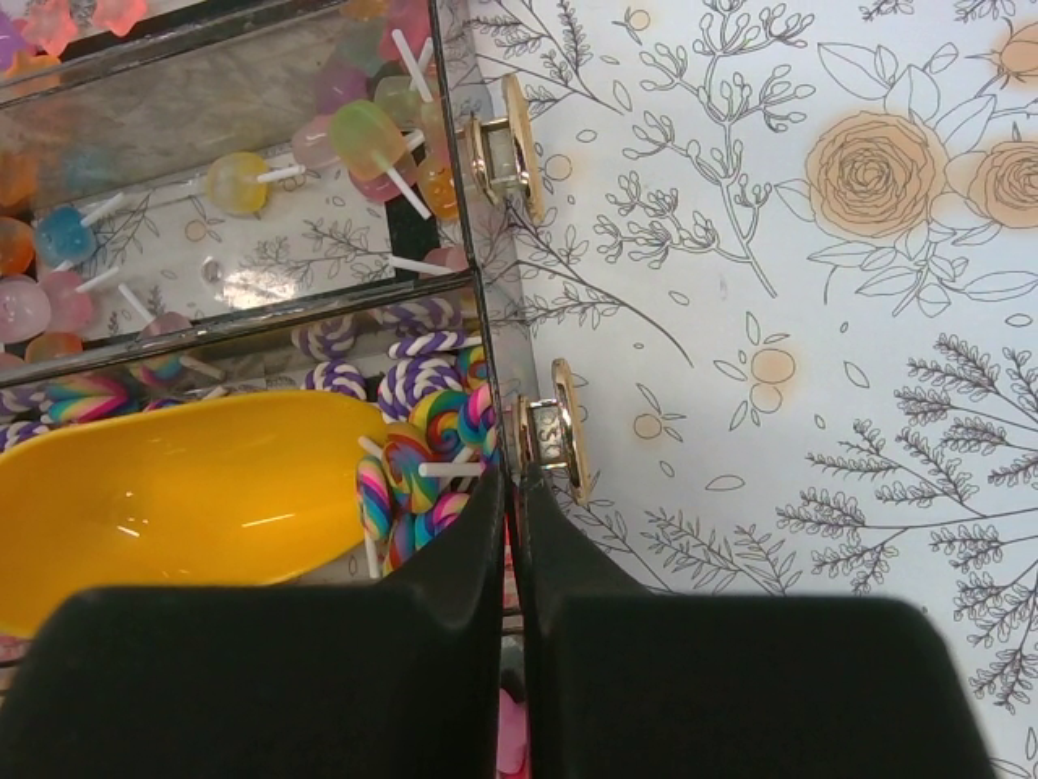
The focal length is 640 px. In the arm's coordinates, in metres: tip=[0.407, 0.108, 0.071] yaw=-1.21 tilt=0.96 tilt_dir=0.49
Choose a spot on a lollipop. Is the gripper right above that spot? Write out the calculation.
Lollipop: pixel (239, 179)
Where the gripper would land: (550, 470)
Gap right in the picture ~ -0.110 m
Gap up in the picture ~ 0.102 m
Picture right, in the arm's axes = (cos(yaw), sin(yaw)) = (cos(-1.21), sin(-1.21)) = (0.353, -0.936)
Picture up, in the arm's axes = (-sin(yaw), cos(yaw)) = (0.936, 0.353)
Move = gap right * picture right + gap up * picture up = -0.110 * (0.353, -0.936) + 0.102 * (0.936, 0.353) = (0.057, 0.139) m
New position = tip + move = (0.407, 0.108) + (0.057, 0.139) = (0.464, 0.247) m
Length of the move = sqrt(0.057**2 + 0.139**2) = 0.150 m
Lined up (within 0.02 m)? 0.150 >= 0.02, so no
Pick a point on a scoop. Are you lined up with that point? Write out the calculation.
Scoop: pixel (229, 490)
Where the gripper would land: (550, 470)
Gap right in the picture ~ -0.091 m
Gap up in the picture ~ -0.006 m
Picture right, in the arm's axes = (cos(yaw), sin(yaw)) = (cos(-1.21), sin(-1.21)) = (0.353, -0.936)
Picture up, in the arm's axes = (-sin(yaw), cos(yaw)) = (0.936, 0.353)
Move = gap right * picture right + gap up * picture up = -0.091 * (0.353, -0.936) + (-0.006) * (0.936, 0.353) = (-0.038, 0.083) m
New position = tip + move = (0.407, 0.108) + (-0.038, 0.083) = (0.369, 0.191) m
Length of the move = sqrt((-0.038)**2 + 0.083**2) = 0.091 m
Lined up (within 0.02 m)? 0.091 >= 0.02, so no
